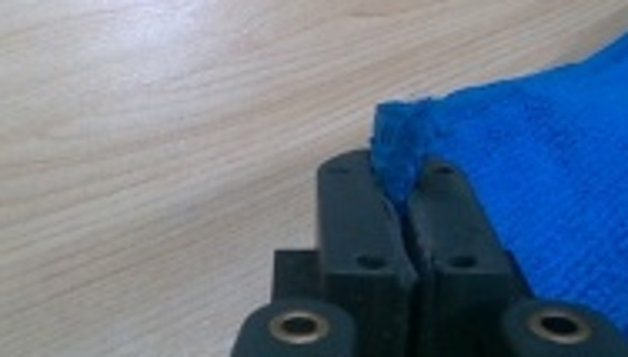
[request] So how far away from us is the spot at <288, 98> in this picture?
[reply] 22.1 cm
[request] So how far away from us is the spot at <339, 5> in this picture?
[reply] 25.9 cm
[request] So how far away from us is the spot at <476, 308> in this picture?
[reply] 7.8 cm
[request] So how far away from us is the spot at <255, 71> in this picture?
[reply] 22.6 cm
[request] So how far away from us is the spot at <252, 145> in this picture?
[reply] 20.6 cm
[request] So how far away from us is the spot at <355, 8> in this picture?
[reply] 25.9 cm
